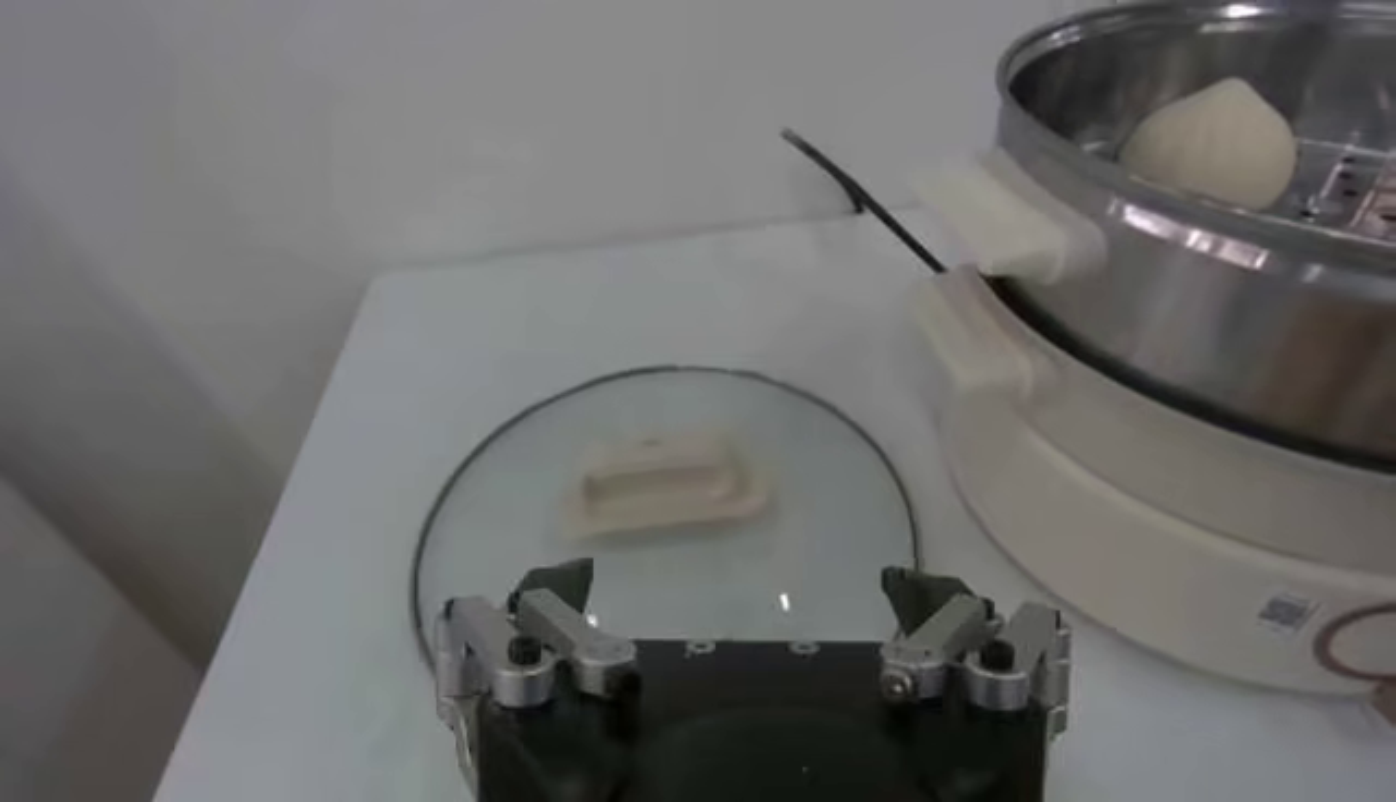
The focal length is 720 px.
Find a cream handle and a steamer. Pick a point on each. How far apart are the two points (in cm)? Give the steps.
Cream handle: pixel (657, 491), depth ≈ 39.7 cm
Steamer: pixel (1178, 284), depth ≈ 25.1 cm
Difference across the image ≈ 21.3 cm
Depth difference = 39.7 - 25.1 = 14.6 cm
Straight-line distance = sqrt(difference across the image^2 + depth difference^2) = sqrt(21.3^2 + 14.6^2) = 25.8 cm
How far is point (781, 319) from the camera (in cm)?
55.5
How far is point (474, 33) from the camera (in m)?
0.52
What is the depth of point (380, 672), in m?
0.36
